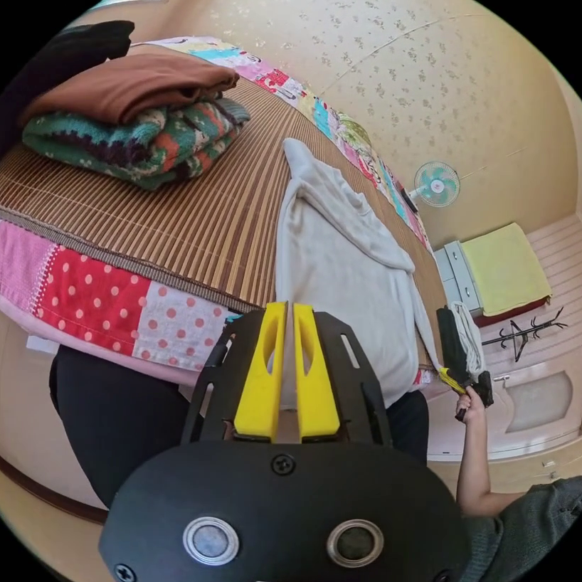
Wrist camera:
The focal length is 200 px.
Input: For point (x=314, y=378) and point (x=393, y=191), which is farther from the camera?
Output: Point (x=393, y=191).
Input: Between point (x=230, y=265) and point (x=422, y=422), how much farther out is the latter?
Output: 0.231 m.
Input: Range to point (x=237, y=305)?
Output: 0.225 m.
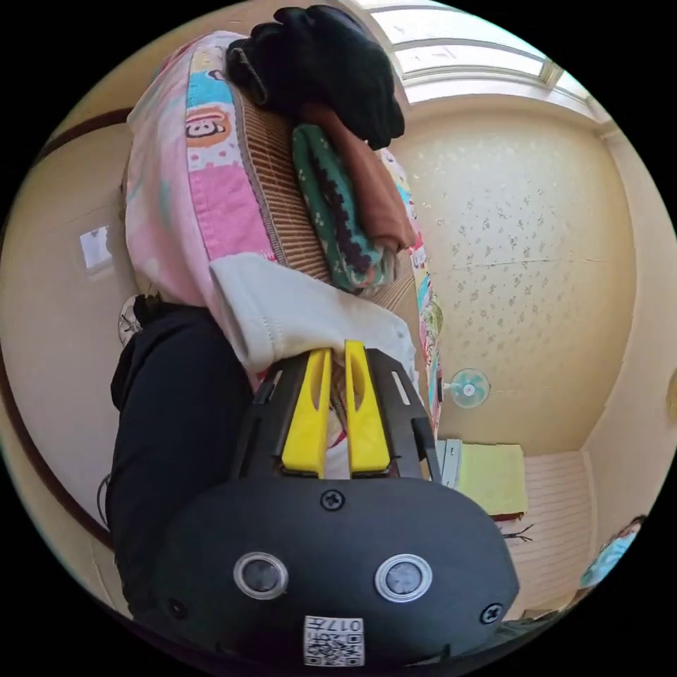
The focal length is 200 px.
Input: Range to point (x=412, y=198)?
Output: 1.327 m.
